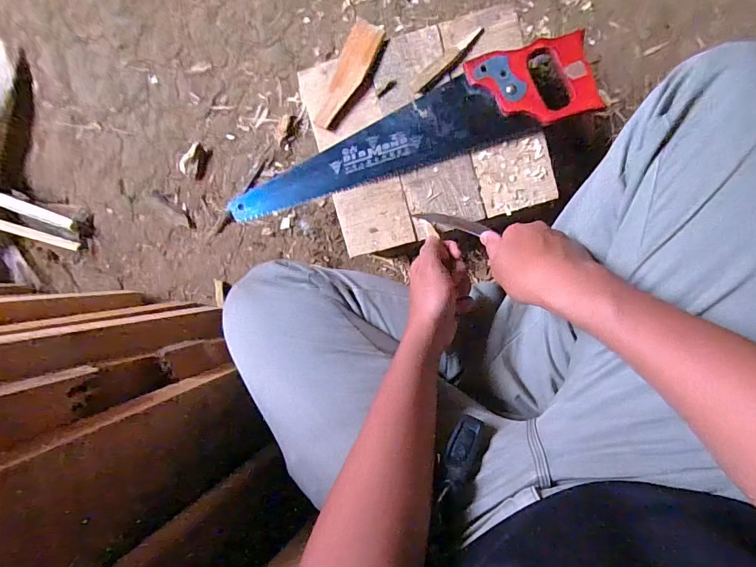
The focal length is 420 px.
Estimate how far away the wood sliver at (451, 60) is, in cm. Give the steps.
Edge pixels: (411, 90), (484, 31)
Physical size ~ 10.9 cm
Size in pixels = sqrt((484 - 411)**2 + (90 - 31)**2) = 94 px
Distance from the camera = focal length * physical size / size in pixels = 420 * 10.9 / 94 = 48.7 cm
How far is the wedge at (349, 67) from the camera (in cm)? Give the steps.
Edge pixels: (372, 24), (324, 129)
Physical size ~ 13.8 cm
Size in pixels = sqrt((372 - 324)**2 + (129 - 24)**2) = 115 px
Distance from the camera = focal length * physical size / size in pixels = 420 * 13.8 / 115 = 50.4 cm
